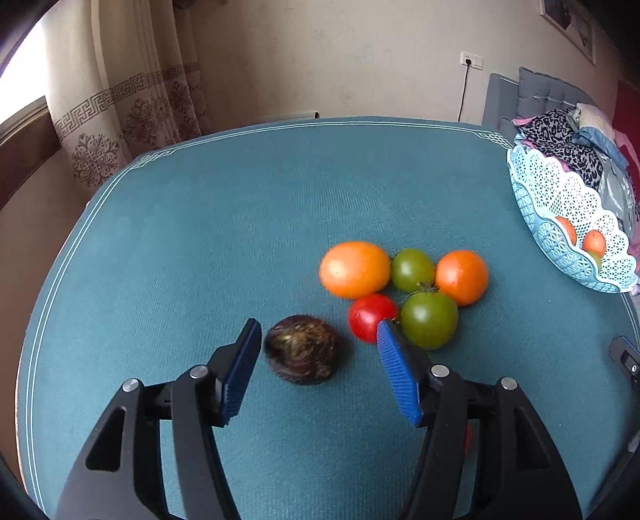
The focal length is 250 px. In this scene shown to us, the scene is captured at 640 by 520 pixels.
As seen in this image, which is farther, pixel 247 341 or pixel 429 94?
pixel 429 94

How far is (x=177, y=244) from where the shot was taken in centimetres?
19.4

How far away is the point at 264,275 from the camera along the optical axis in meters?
0.173

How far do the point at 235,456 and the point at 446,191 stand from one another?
29.2 centimetres

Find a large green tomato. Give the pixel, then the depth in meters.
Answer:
[429,319], 0.118 meters

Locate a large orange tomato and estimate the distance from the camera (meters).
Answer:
(354, 269), 0.140 meters

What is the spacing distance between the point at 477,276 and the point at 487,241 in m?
0.084

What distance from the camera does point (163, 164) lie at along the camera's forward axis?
307 millimetres

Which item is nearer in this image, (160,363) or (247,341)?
(247,341)

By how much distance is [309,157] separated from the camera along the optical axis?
0.281 meters

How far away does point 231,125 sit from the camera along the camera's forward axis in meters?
1.159

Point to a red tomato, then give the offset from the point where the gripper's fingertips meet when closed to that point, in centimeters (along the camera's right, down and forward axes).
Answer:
(371, 322), offset (2.9, -0.3, -0.3)

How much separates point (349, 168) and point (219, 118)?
4.062 feet

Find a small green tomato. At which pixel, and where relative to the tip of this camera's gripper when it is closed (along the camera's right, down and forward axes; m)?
(412, 269), offset (0.059, -0.031, 0.015)

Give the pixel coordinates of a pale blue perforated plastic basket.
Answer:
(560,200)

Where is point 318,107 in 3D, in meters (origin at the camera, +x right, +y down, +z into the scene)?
(0.005, -0.847, 1.148)

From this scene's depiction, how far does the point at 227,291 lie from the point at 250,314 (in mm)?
27

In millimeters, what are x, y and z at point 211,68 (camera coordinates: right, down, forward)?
(-544, -997, 879)

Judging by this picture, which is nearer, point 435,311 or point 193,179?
point 435,311

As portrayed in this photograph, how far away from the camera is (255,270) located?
176mm

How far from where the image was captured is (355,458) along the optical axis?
0.318 ft

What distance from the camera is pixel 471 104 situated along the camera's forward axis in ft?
3.645
